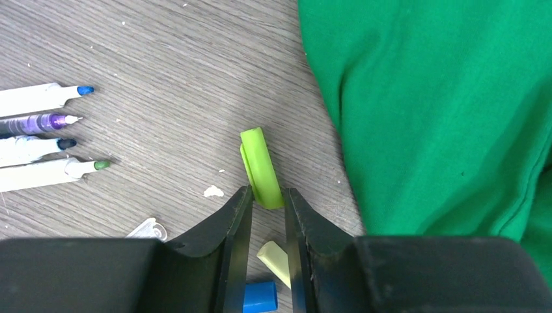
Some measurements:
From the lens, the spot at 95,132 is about 150mm away.
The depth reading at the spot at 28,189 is 157mm.
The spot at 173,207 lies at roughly 155mm from the camera.
